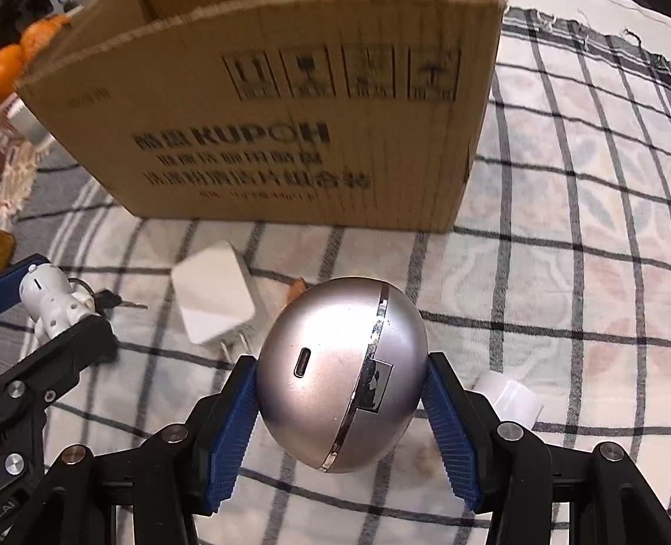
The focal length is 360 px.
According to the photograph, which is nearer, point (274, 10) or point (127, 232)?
point (274, 10)

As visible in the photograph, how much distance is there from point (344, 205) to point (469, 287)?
0.284 feet

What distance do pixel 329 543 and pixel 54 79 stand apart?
10.82 inches

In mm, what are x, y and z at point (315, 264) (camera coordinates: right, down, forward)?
(-12, -5, 222)

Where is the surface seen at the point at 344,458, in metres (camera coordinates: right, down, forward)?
(0.002, 0.055, 0.097)

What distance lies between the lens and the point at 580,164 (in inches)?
8.70

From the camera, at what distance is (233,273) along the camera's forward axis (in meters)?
0.204

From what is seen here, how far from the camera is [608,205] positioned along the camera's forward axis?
206 millimetres

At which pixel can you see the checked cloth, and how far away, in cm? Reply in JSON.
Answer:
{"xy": [600, 247], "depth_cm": 19.7}

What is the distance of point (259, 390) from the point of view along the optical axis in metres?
0.106

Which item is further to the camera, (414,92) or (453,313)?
(453,313)

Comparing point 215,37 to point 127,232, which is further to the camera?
point 127,232

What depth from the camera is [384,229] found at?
22.3cm

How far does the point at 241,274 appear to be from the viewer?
0.203 meters

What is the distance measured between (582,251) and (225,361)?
239 mm

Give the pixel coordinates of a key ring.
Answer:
(108, 301)

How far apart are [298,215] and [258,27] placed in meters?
0.127

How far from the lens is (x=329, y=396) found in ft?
0.315

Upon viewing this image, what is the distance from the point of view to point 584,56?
26.5 cm
